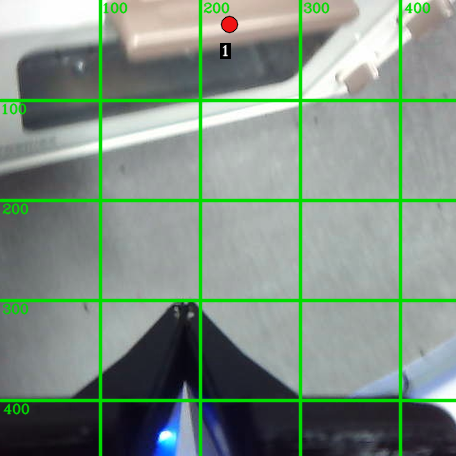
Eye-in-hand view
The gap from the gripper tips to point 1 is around 0.154 m.
